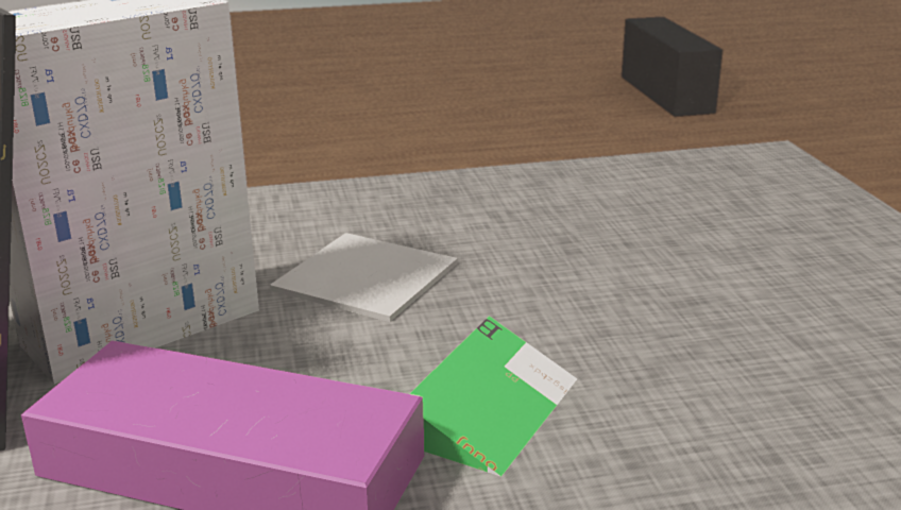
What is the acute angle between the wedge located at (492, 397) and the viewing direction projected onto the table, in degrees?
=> 28°
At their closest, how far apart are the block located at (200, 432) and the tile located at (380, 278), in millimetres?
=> 102 mm
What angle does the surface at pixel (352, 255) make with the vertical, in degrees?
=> 90°
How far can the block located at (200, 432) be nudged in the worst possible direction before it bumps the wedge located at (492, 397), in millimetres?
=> 4 mm
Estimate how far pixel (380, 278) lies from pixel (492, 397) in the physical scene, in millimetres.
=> 138 mm
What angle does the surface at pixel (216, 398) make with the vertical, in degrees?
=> 90°
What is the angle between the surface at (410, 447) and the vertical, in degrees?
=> 0°
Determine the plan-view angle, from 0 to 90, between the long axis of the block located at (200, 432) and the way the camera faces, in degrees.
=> 72°
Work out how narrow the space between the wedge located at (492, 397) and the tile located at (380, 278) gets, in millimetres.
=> 59 mm
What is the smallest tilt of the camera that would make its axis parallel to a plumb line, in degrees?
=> 64°
